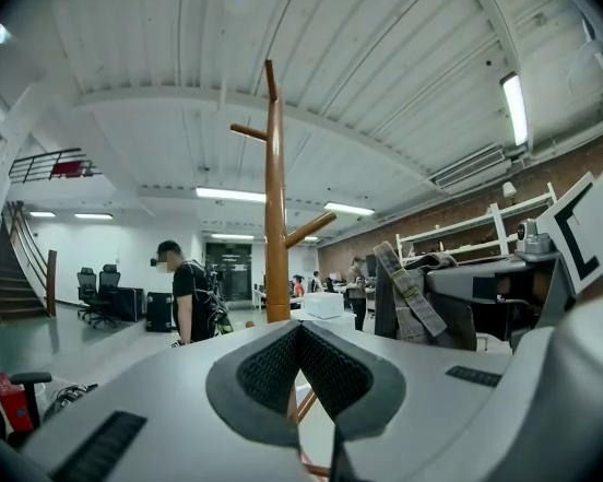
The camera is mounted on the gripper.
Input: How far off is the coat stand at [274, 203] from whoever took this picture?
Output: 0.23 metres
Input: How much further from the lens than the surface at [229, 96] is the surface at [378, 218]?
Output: 3.28 metres
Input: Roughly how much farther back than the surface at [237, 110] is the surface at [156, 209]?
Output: 1.82 metres
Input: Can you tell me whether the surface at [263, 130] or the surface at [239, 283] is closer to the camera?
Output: the surface at [263, 130]
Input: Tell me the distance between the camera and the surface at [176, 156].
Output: 1.76 metres
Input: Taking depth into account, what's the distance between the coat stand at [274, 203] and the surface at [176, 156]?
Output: 2.51 metres
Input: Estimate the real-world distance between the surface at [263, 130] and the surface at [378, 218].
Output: 3.80 metres
